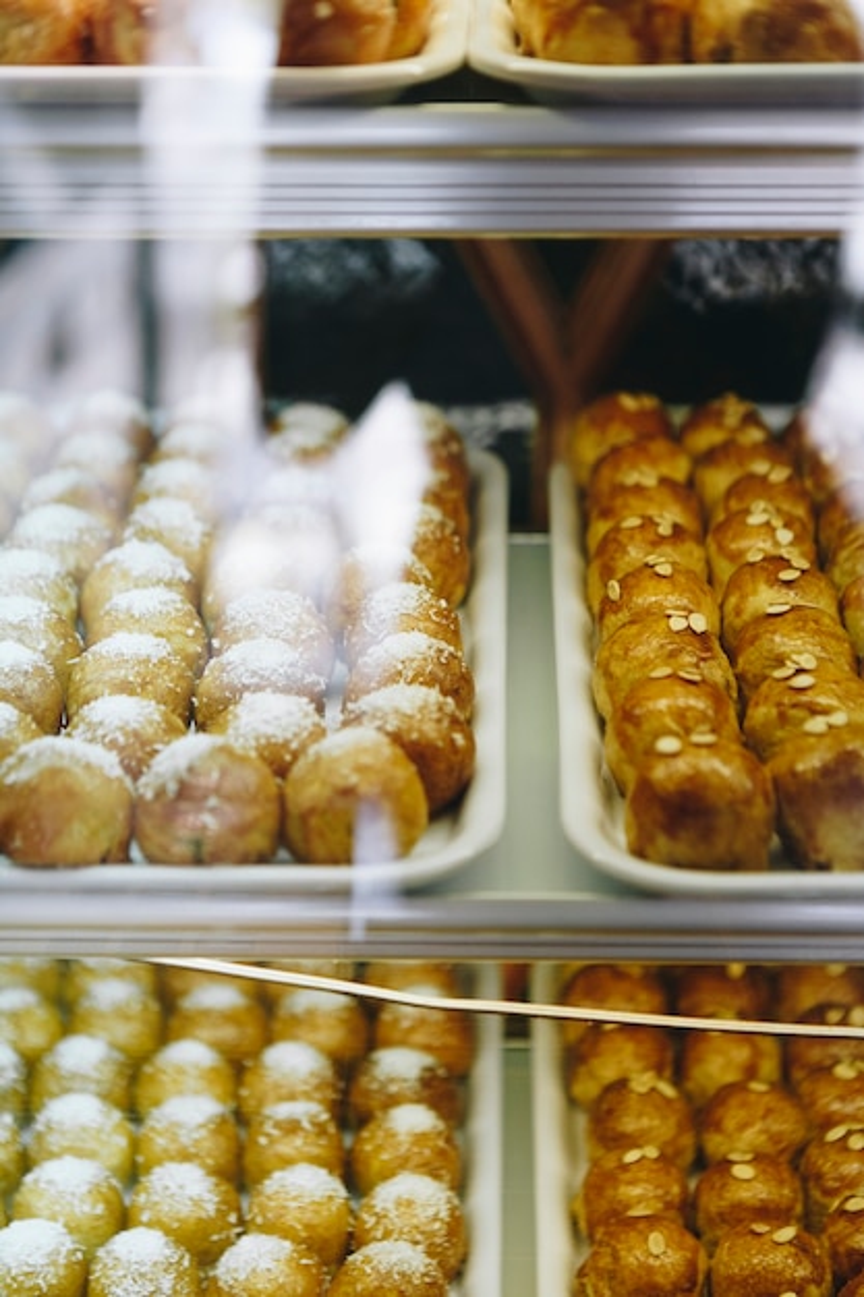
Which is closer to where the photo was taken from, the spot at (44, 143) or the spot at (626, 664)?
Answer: the spot at (44, 143)
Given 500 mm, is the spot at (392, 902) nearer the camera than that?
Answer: no
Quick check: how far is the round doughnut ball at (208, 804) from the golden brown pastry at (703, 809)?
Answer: 215 mm
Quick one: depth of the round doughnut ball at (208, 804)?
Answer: 1070 mm
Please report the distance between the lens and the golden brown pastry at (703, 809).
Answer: 1059 mm
